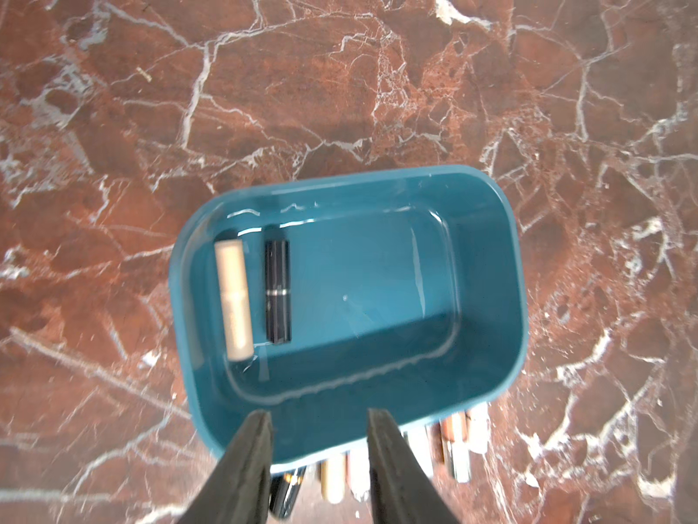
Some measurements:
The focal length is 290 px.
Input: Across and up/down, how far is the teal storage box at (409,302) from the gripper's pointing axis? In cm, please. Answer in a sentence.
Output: The alignment correction needed for the teal storage box at (409,302) in the gripper's frame is 8.5 centimetres to the right and 6.8 centimetres down.
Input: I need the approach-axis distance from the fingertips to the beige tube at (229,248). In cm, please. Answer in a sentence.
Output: The gripper's remaining advance to be level with the beige tube at (229,248) is 13.6 centimetres.
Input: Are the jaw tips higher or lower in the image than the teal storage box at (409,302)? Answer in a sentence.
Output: The jaw tips are lower in the image.
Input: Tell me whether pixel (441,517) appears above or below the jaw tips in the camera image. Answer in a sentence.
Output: In the camera image, pixel (441,517) is below the jaw tips.
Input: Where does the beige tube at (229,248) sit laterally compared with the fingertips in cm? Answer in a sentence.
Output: The TCP must translate sideways to align with the beige tube at (229,248), by 6.6 centimetres to the left.
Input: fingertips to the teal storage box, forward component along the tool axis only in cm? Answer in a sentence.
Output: The remaining forward travel before the fingers are even with the teal storage box is 16.5 centimetres.
